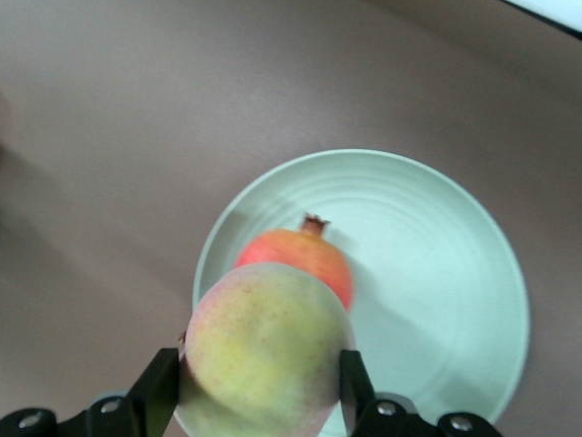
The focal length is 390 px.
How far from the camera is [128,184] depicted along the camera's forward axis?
0.338 metres

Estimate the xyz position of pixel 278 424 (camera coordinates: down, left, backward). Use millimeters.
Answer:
(70, 4, -132)

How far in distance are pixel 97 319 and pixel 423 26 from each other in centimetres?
35.8

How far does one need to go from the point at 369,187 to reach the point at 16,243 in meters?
0.329

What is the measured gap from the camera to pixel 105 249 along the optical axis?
343 millimetres

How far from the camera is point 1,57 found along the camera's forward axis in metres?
0.365

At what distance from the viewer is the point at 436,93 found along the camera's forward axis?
281 millimetres

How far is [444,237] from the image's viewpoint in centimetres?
27.2

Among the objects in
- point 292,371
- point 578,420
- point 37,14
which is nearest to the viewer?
point 292,371

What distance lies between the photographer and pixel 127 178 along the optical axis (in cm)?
33.8

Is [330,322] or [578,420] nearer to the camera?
[330,322]

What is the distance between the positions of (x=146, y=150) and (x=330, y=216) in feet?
0.552

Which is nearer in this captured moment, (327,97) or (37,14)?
(327,97)

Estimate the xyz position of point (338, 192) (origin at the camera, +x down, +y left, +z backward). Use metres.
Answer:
(-0.019, -0.035, -0.288)

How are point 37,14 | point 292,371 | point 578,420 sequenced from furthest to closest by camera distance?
point 37,14, point 578,420, point 292,371

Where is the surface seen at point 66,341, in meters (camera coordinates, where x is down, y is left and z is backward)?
(0.112, 0.206, -0.353)

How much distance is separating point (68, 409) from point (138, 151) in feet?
0.802

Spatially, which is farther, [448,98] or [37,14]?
[37,14]

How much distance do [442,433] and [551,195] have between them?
22.6 centimetres

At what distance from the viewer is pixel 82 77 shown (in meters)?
0.347

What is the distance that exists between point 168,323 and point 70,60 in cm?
25.0

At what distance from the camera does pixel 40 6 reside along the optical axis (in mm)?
355

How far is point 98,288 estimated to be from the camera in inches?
13.58
